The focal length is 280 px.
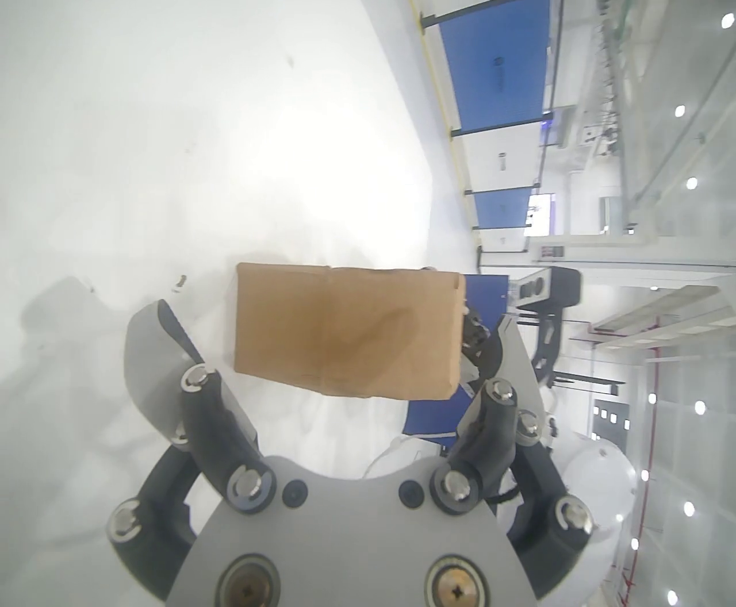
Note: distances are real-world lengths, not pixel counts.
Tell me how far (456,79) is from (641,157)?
13.936 feet

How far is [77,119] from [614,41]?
6.63 metres

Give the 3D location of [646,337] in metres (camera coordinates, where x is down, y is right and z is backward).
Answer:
(0.708, 6.041, -5.370)

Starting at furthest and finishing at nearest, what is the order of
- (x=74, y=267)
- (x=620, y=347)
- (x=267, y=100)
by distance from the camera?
(x=620, y=347), (x=267, y=100), (x=74, y=267)

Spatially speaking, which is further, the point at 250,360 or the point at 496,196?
the point at 496,196

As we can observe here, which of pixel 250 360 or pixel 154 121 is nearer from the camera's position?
pixel 154 121

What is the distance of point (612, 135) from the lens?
4.56 metres

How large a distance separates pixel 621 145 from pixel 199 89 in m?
6.93

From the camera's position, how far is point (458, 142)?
344.0cm

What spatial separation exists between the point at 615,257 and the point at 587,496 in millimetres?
6220

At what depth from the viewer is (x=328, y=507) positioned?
56 mm

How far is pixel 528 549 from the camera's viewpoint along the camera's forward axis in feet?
0.20

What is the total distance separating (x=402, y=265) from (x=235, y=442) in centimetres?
45.8

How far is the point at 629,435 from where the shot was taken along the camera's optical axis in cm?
511.5

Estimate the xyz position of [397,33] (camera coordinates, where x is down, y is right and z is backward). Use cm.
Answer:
(-202.2, 29.6, -194.3)

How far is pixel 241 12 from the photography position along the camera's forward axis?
0.18 meters

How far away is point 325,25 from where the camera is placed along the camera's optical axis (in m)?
0.26

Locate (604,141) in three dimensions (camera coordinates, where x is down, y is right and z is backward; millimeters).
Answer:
(-2983, 4551, -4716)

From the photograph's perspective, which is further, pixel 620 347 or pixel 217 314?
pixel 620 347

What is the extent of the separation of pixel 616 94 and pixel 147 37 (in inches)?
265.71

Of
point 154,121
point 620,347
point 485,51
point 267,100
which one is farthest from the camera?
point 620,347

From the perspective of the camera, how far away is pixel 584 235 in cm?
485.3

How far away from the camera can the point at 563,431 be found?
226 millimetres
